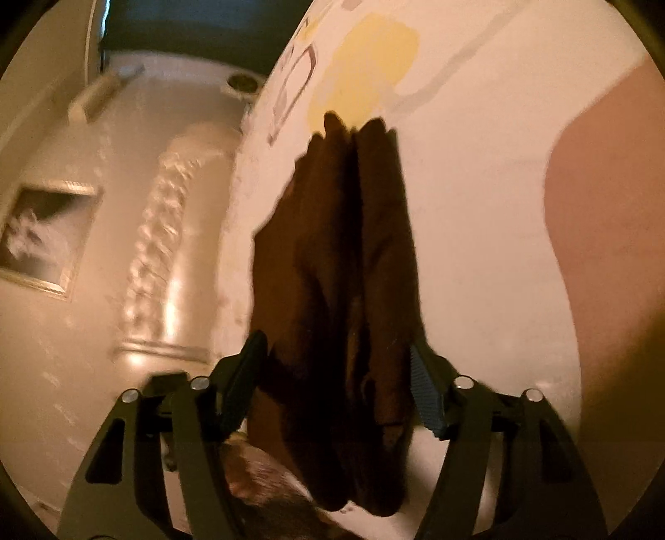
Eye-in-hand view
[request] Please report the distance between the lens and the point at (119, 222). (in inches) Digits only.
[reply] 48.8
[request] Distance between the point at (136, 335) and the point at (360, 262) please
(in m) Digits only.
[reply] 1.290
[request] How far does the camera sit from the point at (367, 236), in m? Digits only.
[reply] 0.125
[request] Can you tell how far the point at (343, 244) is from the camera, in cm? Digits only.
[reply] 12.8
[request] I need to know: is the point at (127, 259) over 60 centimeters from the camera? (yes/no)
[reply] Yes.
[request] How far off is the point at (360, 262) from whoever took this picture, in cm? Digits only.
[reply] 13.0
